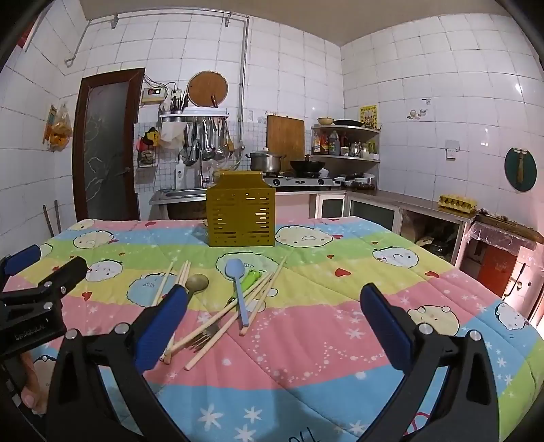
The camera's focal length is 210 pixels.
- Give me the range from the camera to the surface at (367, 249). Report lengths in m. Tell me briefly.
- Looks like 0.41 m.
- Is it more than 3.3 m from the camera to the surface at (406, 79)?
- No
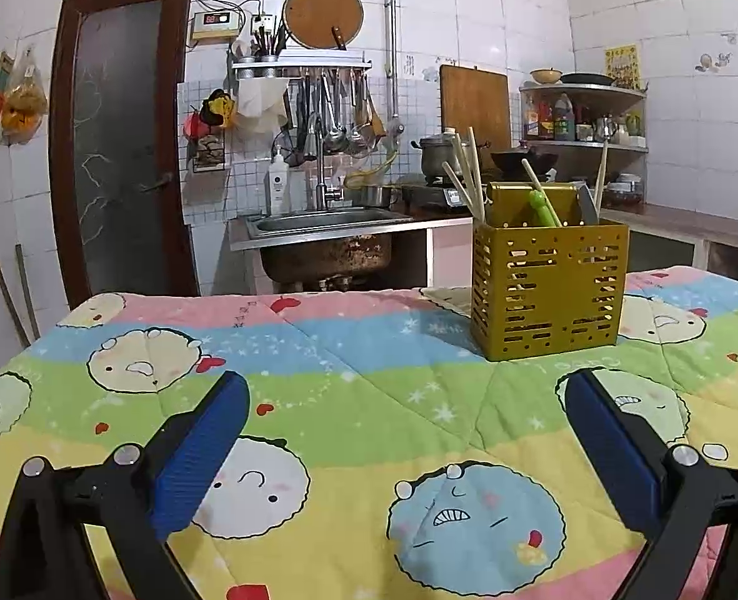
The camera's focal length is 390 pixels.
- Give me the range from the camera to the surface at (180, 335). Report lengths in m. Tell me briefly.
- Looks like 0.42 m.
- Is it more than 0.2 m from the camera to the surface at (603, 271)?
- Yes
